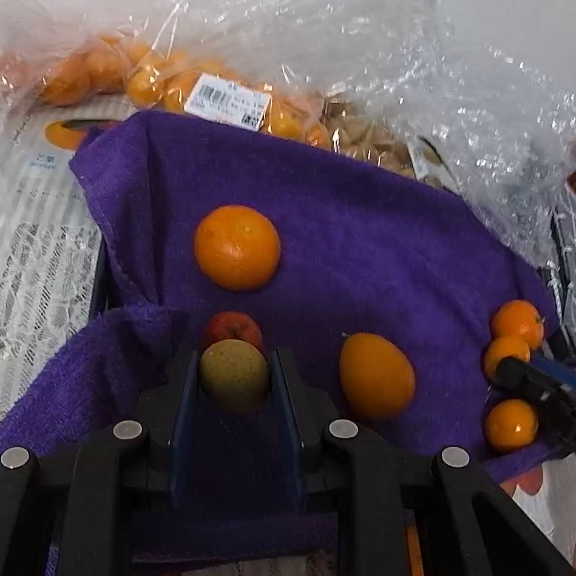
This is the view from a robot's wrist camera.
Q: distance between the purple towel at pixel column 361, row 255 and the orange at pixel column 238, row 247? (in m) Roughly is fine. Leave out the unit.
0.10

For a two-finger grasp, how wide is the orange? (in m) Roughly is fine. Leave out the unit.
0.04

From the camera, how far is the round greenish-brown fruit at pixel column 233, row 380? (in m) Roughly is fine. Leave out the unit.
0.11

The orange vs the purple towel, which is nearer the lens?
orange

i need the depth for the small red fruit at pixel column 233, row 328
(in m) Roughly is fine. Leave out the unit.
0.14

